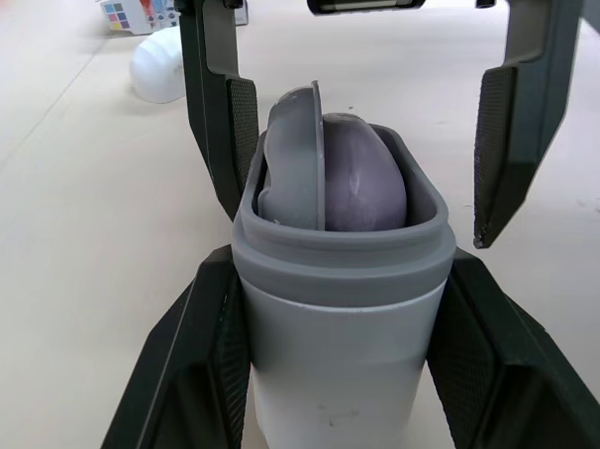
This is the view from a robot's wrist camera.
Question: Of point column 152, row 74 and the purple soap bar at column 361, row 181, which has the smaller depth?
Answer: It's the purple soap bar at column 361, row 181.

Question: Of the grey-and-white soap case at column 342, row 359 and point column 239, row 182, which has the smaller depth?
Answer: It's the grey-and-white soap case at column 342, row 359.

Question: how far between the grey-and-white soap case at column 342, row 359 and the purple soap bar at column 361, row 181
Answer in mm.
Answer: Around 33 millimeters.

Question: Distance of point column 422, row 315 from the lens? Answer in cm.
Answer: It's about 7.0 centimeters away.

